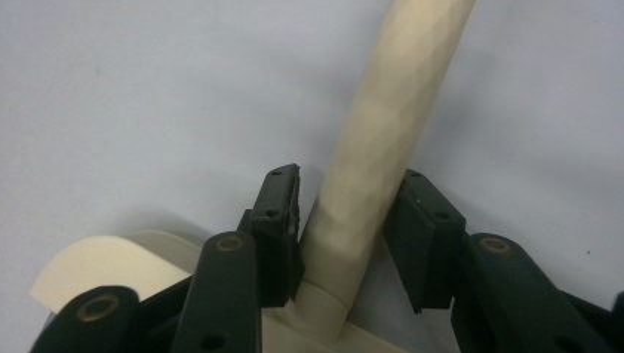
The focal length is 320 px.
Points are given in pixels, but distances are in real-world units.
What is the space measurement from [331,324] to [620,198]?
113 mm

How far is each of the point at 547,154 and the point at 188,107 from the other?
0.473 ft

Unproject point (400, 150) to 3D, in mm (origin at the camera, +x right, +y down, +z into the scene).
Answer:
(23, -7, 83)

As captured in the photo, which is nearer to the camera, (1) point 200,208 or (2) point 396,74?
(2) point 396,74

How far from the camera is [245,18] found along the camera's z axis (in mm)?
151

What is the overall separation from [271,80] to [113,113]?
2.81 inches

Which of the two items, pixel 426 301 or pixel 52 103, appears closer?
pixel 426 301

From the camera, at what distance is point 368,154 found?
0.08 meters

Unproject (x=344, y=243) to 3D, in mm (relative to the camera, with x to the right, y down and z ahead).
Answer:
(8, 17, 84)

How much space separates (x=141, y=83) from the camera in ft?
0.47

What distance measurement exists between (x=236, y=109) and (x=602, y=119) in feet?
0.47

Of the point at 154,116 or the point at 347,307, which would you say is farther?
the point at 154,116

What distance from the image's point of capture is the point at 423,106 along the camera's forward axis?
8.1 centimetres

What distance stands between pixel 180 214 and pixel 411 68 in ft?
0.32

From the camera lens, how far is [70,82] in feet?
0.48

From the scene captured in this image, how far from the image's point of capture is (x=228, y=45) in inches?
5.77

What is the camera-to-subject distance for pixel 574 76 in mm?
129

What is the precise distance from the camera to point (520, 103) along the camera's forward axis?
0.418 ft

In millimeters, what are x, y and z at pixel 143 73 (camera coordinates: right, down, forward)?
(-77, -47, 146)

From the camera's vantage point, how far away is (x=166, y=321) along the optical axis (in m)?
0.06

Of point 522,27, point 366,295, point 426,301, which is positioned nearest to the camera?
point 426,301

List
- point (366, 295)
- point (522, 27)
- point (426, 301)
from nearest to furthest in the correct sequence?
1. point (426, 301)
2. point (366, 295)
3. point (522, 27)

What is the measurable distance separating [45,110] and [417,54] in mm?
160
